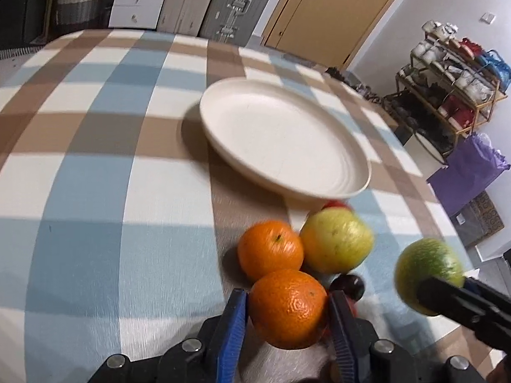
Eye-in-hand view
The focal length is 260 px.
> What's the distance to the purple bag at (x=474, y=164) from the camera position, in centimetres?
120.9
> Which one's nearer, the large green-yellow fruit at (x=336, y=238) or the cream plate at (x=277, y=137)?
large green-yellow fruit
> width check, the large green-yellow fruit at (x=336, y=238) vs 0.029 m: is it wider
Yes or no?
Yes
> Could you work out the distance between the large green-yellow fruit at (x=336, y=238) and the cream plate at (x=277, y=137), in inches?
6.9
